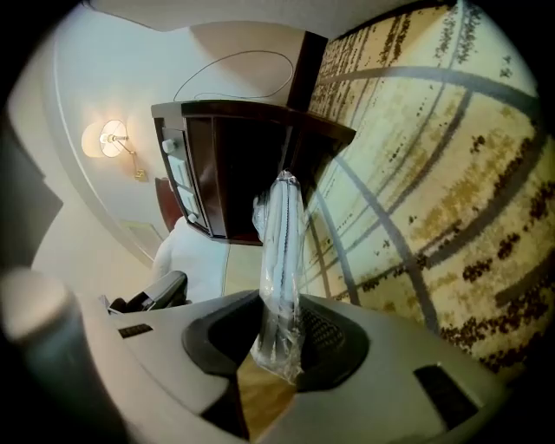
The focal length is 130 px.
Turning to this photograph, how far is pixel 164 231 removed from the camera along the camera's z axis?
130.0cm

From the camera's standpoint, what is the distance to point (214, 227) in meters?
0.490

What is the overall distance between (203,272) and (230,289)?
13.3cm

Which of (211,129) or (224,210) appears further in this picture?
(224,210)

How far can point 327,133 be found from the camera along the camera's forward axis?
23.9 centimetres

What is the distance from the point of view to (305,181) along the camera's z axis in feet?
1.653

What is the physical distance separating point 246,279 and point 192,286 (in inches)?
8.57

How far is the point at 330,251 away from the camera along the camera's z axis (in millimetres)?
308

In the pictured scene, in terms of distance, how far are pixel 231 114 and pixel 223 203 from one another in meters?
0.257

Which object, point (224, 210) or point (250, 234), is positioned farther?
point (250, 234)

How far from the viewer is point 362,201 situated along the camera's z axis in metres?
0.221

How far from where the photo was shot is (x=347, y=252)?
9.85 inches

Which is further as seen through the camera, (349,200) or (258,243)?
(258,243)

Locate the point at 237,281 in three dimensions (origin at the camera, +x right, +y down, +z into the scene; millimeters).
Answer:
(-161, 226, 488)

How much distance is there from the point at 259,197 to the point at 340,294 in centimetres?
42.7

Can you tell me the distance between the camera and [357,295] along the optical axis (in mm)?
199

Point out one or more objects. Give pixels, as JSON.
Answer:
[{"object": "wrapped slipper", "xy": [283, 251]}]

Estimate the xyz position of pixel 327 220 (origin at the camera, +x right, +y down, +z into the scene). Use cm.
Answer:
(13.5, -1.2, 33.8)
